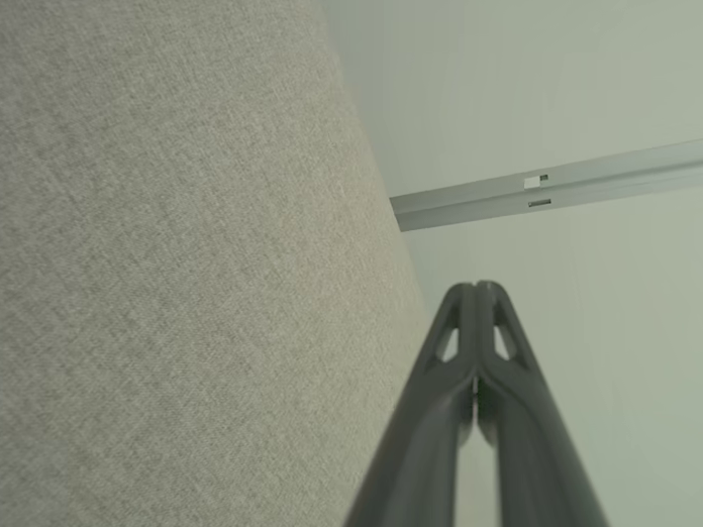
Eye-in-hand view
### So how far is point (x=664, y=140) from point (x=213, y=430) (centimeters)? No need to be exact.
67 centimeters.

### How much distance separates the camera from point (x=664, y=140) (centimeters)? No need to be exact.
60 centimeters.

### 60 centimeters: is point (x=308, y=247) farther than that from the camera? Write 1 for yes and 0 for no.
0

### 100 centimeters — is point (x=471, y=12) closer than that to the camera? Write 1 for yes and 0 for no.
1

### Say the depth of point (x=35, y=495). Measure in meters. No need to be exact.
0.15 meters.

